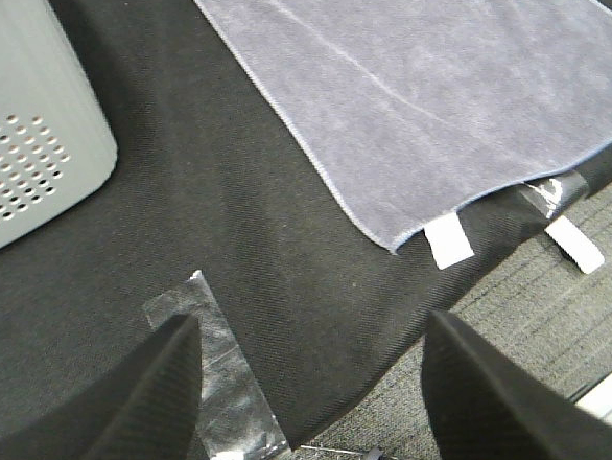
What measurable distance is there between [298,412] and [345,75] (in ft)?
0.910

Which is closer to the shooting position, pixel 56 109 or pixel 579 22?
pixel 56 109

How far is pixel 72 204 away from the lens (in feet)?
1.257

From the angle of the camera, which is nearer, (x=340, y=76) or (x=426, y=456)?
(x=340, y=76)

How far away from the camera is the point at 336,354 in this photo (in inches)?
13.47

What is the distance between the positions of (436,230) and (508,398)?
0.984ft

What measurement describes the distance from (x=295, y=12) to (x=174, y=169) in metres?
0.199

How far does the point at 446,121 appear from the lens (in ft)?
1.377

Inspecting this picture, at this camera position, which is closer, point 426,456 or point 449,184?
point 449,184

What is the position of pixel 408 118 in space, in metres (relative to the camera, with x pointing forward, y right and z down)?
(0.422, 0.085, -0.092)

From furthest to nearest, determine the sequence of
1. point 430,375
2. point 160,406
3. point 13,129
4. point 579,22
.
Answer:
point 579,22, point 13,129, point 430,375, point 160,406

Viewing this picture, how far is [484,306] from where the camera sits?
1098 millimetres

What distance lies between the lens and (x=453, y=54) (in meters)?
0.453

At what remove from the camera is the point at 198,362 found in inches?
4.69

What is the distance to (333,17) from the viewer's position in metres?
0.479

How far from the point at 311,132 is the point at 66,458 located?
37.1cm

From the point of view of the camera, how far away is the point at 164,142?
0.418 metres

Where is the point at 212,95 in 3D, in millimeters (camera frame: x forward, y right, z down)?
(439, -80, -115)

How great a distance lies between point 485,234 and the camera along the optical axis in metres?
0.374

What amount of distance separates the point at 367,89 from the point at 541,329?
837 mm

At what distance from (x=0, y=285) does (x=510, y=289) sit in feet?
3.270

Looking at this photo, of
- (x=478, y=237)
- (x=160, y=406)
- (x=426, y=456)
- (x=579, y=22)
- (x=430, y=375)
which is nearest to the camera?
(x=160, y=406)

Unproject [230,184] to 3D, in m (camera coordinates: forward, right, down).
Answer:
(0.399, -0.059, -0.035)
